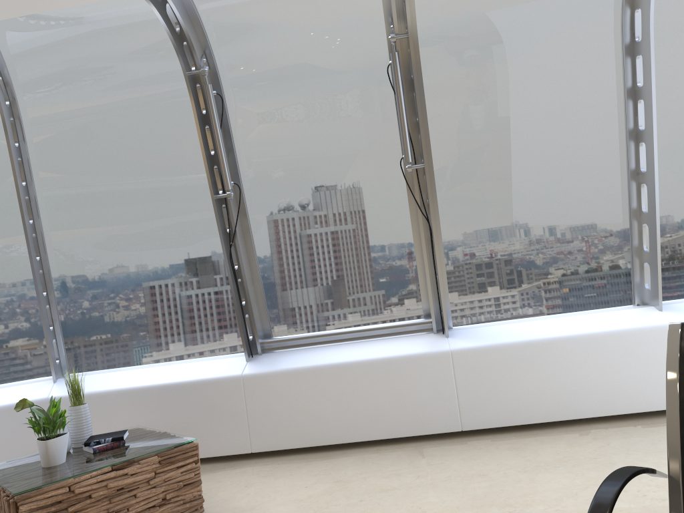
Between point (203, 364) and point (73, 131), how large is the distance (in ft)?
6.75

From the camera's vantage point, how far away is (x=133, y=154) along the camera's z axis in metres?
4.57

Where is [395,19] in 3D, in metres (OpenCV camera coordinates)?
(0.35, -1.57, 3.91)

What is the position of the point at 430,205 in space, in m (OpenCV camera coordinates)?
(0.63, -0.36, 4.19)

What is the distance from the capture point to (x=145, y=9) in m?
3.96

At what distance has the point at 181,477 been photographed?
3.32m

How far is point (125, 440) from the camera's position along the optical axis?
3628mm

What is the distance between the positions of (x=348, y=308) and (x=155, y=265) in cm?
160

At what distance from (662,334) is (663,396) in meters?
0.42

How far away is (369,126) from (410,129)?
1.22 feet

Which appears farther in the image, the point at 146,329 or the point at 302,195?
the point at 146,329

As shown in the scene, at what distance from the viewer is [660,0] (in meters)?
4.03

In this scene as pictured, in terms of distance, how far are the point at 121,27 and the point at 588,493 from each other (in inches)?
160

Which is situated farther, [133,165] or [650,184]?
[133,165]

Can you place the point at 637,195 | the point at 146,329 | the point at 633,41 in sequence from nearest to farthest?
1. the point at 633,41
2. the point at 637,195
3. the point at 146,329

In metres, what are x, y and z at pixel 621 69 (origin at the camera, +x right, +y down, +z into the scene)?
(1.97, -1.32, 4.17)

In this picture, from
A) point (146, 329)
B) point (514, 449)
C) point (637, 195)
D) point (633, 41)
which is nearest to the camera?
point (514, 449)

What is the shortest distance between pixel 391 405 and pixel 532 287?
1439mm

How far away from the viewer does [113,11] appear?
3.95 metres

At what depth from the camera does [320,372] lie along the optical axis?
14.2ft

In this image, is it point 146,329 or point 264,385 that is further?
point 146,329

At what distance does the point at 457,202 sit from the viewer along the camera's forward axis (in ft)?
14.7

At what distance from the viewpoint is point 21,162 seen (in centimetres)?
458
